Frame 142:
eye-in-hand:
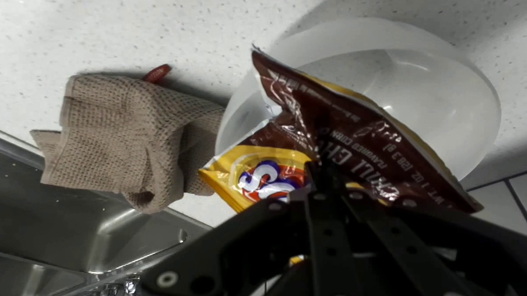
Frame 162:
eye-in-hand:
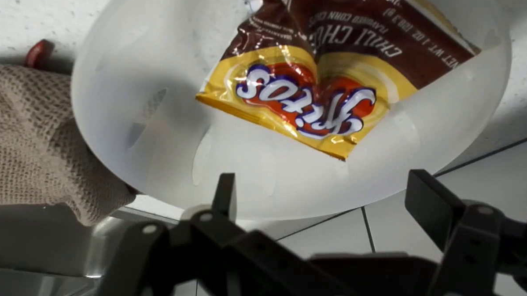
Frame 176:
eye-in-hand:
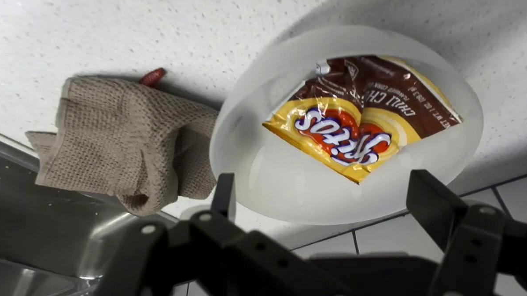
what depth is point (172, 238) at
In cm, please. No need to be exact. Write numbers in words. Eleven centimetres.
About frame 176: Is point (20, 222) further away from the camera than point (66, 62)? Yep.
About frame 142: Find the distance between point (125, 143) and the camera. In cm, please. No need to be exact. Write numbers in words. Thirty centimetres.
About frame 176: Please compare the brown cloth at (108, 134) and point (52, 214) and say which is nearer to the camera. The brown cloth at (108, 134).
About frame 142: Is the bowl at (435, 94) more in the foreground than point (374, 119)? Nope.
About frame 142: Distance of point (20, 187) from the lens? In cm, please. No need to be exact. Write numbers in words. Forty-eight centimetres.
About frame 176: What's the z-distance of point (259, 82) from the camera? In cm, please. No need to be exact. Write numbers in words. Twenty centimetres.
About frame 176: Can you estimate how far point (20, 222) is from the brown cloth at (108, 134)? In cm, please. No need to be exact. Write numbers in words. Forty-one centimetres.
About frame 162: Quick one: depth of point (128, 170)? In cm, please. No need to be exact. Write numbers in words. Seventeen centimetres.
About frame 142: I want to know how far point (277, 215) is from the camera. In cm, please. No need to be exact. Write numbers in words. Twelve centimetres.
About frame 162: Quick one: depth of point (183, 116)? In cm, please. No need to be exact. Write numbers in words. Twenty-two centimetres.
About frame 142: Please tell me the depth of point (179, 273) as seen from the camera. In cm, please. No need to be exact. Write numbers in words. Nine centimetres.
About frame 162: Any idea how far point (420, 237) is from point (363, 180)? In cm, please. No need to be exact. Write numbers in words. Seventeen centimetres.
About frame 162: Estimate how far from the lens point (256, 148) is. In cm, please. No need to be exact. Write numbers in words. Twenty-four centimetres.
